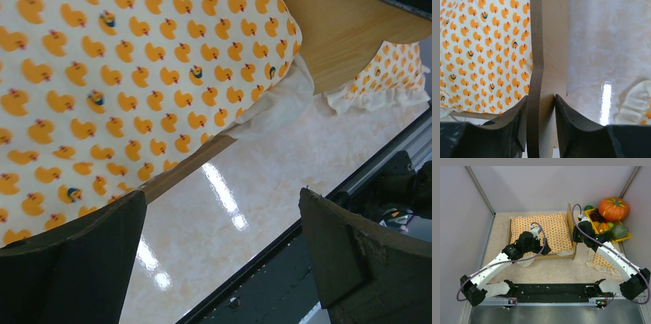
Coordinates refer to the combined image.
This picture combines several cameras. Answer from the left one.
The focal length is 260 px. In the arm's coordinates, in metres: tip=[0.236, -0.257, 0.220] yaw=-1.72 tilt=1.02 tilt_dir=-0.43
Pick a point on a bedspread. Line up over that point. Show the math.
Bedspread: pixel (121, 88)
Where the gripper would land: (156, 191)
Gap right in the picture ≈ -0.052 m
Gap up in the picture ≈ 0.082 m
Picture right, in the arm's axes = (cos(yaw), sin(yaw)) = (cos(-1.72), sin(-1.72)) = (-0.149, -0.989)
Picture up, in the arm's axes = (-sin(yaw), cos(yaw)) = (0.989, -0.149)
Move = gap right × picture right + gap up × picture up = -0.052 × (-0.149, -0.989) + 0.082 × (0.989, -0.149) = (0.089, 0.039) m
Target = tip + move = (0.236, -0.257) + (0.089, 0.039) = (0.325, -0.218) m
Distance to move = √(0.089² + 0.039²) = 0.097 m
Lined up before the move (within 0.02 m)? 0.097 ≥ 0.02, so no
